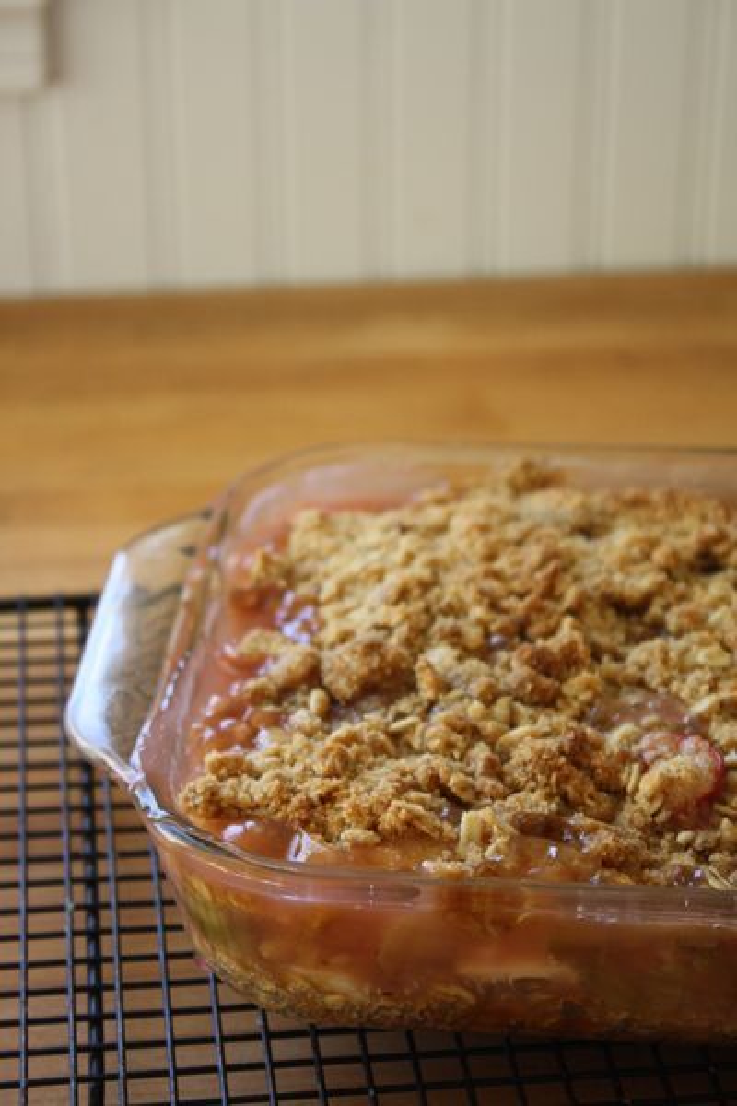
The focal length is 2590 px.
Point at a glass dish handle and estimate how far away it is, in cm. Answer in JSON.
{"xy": [129, 644], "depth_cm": 77.1}
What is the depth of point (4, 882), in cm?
73.7
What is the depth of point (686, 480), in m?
0.83
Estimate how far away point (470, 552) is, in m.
0.78
